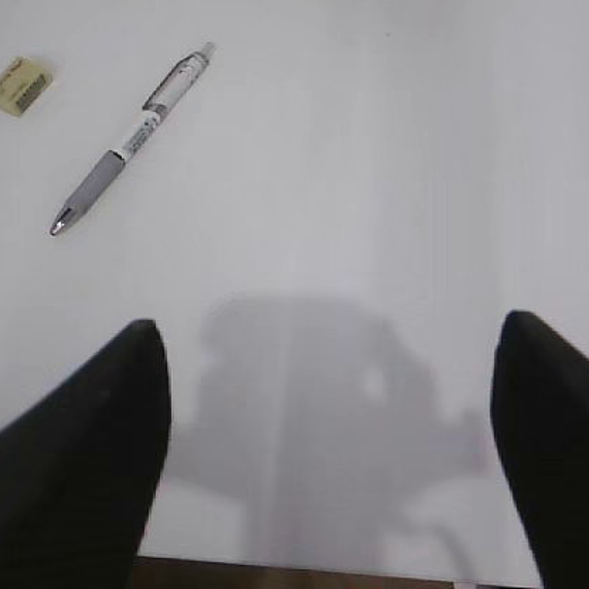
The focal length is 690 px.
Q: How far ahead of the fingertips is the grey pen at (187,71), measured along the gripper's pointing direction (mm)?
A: 313 millimetres
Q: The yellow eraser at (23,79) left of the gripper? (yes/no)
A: yes
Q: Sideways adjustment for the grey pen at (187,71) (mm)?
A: 80 millimetres to the left
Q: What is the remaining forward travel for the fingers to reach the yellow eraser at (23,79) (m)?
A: 0.306 metres
